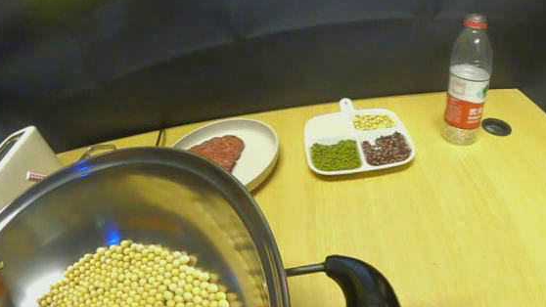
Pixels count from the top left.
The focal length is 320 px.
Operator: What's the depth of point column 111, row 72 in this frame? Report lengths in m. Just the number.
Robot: 0.565
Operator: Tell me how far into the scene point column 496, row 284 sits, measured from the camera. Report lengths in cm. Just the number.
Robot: 23.7
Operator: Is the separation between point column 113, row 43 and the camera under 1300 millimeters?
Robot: Yes.
